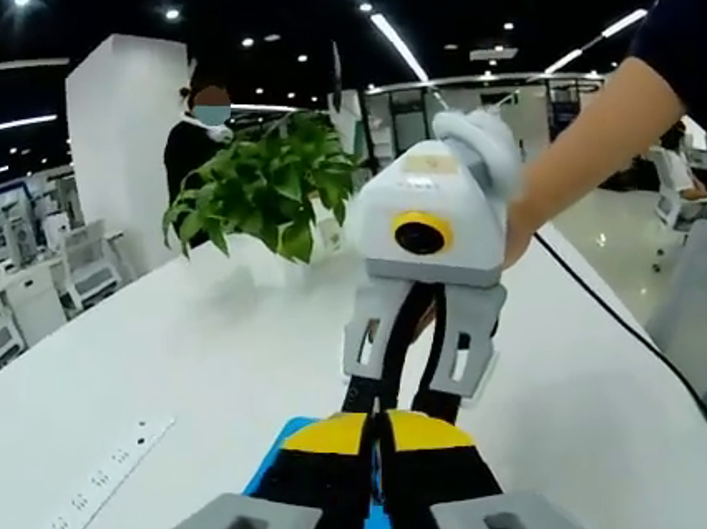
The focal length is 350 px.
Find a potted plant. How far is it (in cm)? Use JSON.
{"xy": [259, 189], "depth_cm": 57.3}
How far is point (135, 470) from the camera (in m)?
0.251
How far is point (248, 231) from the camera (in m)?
0.571
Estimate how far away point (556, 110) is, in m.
4.941
